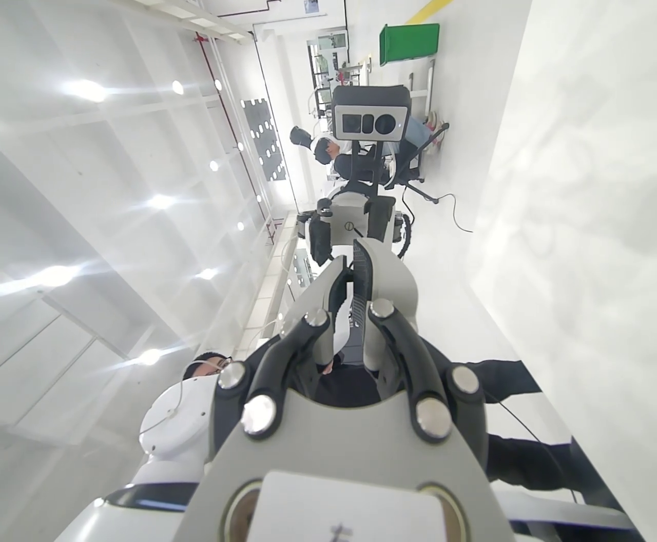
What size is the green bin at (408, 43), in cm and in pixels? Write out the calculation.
Actual span ≈ 49.0 cm
Edges: (379, 45), (437, 43)
Apparent span = √((437 − 379)² + (45 − 43)²) = 58 px
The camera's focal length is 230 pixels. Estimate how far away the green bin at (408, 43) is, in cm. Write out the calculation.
Distance = focal length × actual span / apparent span = 230 × 49.0 / 58 = 194.3 cm
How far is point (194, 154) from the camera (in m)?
4.661
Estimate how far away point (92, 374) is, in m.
3.312
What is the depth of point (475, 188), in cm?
162.5
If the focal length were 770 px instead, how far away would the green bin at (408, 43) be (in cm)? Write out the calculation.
Distance = focal length × actual span / apparent span = 770 × 49.0 / 58 = 650.5 cm
